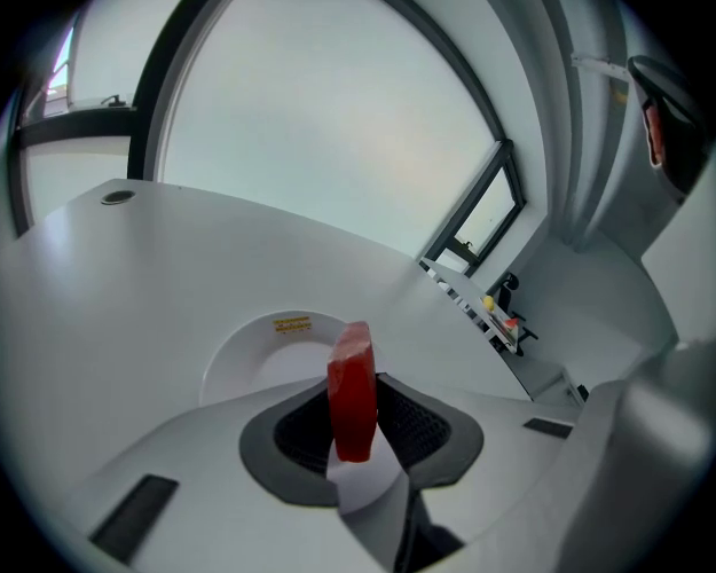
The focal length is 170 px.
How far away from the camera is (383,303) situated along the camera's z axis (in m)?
0.31

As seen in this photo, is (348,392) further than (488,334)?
No

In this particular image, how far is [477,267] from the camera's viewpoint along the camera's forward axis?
1691mm

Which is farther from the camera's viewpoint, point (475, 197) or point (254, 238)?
point (475, 197)

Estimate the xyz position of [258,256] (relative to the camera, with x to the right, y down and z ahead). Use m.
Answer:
(-0.148, -0.046, 0.235)

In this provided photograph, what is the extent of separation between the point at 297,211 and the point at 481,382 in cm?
86.7

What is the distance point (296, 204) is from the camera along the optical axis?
70.7cm

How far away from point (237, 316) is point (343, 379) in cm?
14.0

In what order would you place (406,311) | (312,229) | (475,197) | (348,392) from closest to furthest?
(348,392)
(406,311)
(312,229)
(475,197)

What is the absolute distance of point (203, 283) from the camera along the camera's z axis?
0.15 metres

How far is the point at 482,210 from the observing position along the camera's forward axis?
117.8 centimetres

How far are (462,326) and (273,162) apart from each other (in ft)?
2.79

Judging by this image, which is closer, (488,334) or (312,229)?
(312,229)

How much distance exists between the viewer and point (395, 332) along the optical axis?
25.9 cm

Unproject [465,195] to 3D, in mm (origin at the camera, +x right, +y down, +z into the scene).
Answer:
(756, -645, 1023)

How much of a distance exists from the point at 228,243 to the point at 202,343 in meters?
0.17

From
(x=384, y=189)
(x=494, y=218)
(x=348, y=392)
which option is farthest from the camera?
(x=494, y=218)

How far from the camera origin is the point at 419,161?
0.78 metres

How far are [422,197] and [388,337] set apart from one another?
997 mm

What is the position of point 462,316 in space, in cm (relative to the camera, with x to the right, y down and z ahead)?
(30.1, 8.7, 45.2)

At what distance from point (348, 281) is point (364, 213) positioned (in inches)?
27.40

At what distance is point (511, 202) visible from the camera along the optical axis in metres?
1.26

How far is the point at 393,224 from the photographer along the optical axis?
1.01 m
